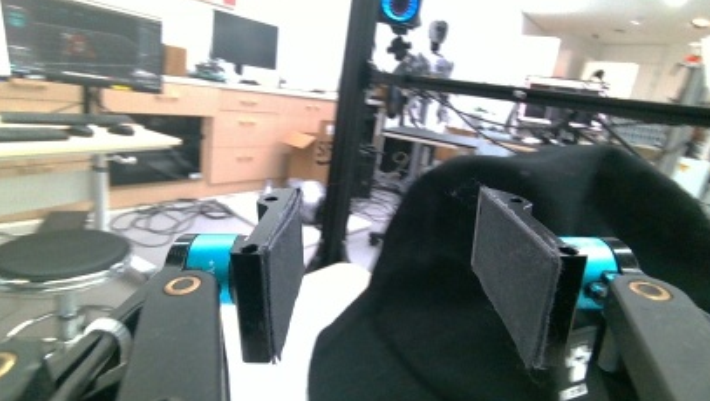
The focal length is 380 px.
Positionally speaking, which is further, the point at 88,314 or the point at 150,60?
the point at 150,60

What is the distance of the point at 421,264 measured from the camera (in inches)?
9.27

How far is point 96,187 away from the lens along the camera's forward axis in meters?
1.685

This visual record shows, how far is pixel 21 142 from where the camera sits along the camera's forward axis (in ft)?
3.782

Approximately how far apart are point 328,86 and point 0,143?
10.110 ft

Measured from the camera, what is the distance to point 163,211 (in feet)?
8.074

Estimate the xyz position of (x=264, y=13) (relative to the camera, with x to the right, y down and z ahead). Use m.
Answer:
(-0.771, -1.598, 3.209)

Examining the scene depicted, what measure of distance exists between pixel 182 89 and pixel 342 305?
2350 millimetres

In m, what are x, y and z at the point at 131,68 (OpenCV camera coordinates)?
(-0.962, -0.568, 1.616)

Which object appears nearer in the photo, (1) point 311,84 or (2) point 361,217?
(2) point 361,217

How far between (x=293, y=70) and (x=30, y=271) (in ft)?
9.846

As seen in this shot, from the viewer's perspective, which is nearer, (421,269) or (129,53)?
(421,269)

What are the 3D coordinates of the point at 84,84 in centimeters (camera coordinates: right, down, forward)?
(-110.1, -47.3, 152.4)

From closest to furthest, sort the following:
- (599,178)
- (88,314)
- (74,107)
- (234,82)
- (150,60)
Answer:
(599,178) < (88,314) < (150,60) < (74,107) < (234,82)

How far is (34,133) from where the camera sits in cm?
121.3

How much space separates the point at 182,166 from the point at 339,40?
82.44 inches

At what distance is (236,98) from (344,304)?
8.398ft

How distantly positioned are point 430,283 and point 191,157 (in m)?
2.804

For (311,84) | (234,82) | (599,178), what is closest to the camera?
(599,178)

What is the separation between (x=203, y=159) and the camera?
2791mm

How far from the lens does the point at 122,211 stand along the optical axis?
236.5cm

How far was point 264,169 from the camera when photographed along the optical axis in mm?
3157

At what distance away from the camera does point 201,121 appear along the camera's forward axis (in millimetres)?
2678
